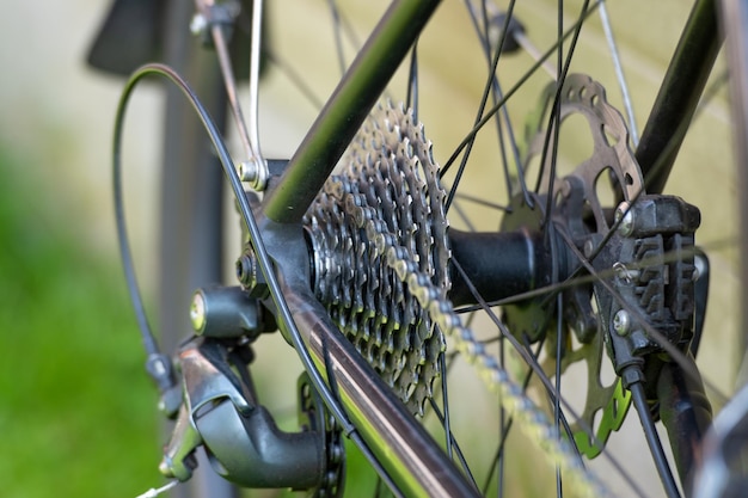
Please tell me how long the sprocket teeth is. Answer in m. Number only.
0.122
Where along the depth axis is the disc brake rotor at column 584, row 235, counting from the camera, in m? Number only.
0.704
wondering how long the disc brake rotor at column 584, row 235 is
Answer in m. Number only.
0.153
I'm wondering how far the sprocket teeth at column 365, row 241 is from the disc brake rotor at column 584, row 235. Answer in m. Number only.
0.090
